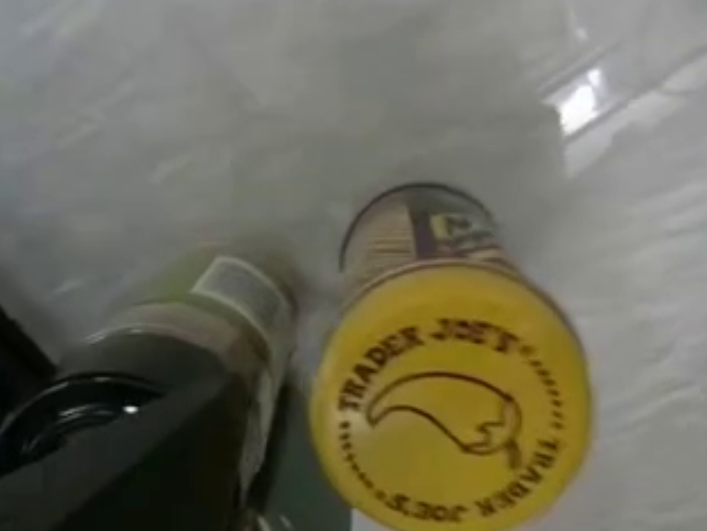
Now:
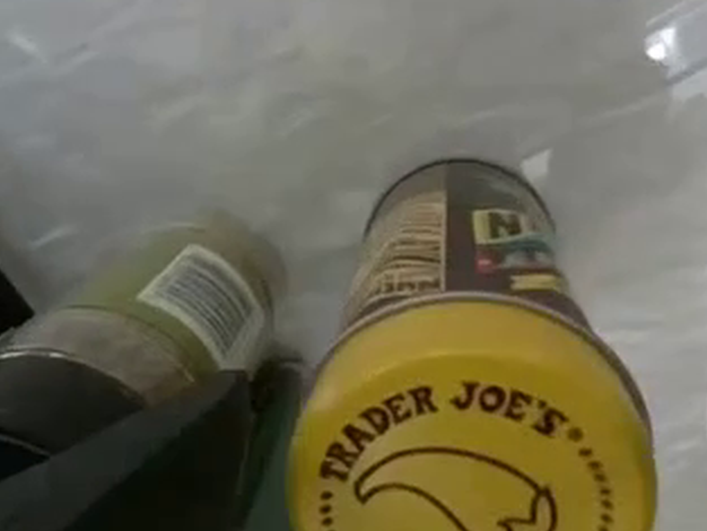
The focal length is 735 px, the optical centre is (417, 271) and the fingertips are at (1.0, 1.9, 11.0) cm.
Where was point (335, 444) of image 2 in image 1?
[348, 380]
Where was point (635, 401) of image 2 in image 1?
[569, 328]
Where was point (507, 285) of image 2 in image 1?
[463, 257]
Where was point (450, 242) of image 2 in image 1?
[416, 237]
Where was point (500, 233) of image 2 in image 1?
[454, 230]
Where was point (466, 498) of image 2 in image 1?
[451, 410]
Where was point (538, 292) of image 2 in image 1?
[488, 259]
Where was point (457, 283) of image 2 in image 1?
[425, 257]
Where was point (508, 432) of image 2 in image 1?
[475, 353]
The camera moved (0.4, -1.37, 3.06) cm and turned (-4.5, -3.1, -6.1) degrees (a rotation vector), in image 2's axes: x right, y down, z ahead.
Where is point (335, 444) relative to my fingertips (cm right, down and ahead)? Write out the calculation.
Match in image 1: (348, 380)
Lens distortion: small
With the camera's turn undone = (348, 380) rotated by (4.5, 3.1, 6.1) degrees = (380, 316)
Parallax in y = 316 - 444 = -128 px
Pixels from centre = 316 - 271 = 45 px
Depth = (focal length * move down - pixels from centre * move ahead) / parallax = (735 * (-1.37) - 45 * 3.06) / (-128) = (-1006.95 - 137.7) / (-128) = -1144.65 / (-128) = 8.9 cm
Right of the camera = (x - centre x) * depth / focal length = (335 - 417) * 8.9 / 735 = -1.0 cm
Down from the camera = (y - centre y) * depth / focal length = (444 - 271) * 8.9 / 735 = 2.1 cm
From the fingertips = (right, down, depth) - fingertips = (-1.0, 2.1, 8.9) - (1.0, 1.9, 11.0) = (-2.0, 0.2, -2.1) cm
Between the fingers? maybe
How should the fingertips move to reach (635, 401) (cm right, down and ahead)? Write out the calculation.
Match in image 1: (569, 328)
Lens distortion: small
With the camera's turn undone = (569, 328) rotated by (4.5, 3.1, 6.1) degrees = (606, 289)
Parallax in y = 289 - 401 = -112 px
Pixels from centre = 289 - 271 = 18 px
Depth = (focal length * move down - pixels from centre * move ahead) / parallax = (735 * (-1.37) - 18 * 3.06) / (-112) = (-1006.95 - 55.08) / (-112) = -1062.03 / (-112) = 9.5 cm
Right of the camera = (x - centre x) * depth / focal length = (635 - 417) * 9.5 / 735 = 2.8 cm
Down from the camera = (y - centre y) * depth / focal length = (401 - 271) * 9.5 / 735 = 1.7 cm
From the fingertips = (right, down, depth) - fingertips = (2.8, 1.7, 9.5) - (1.0, 1.9, 11.0) = (1.8, -0.2, -1.5) cm
Between the fingers? yes
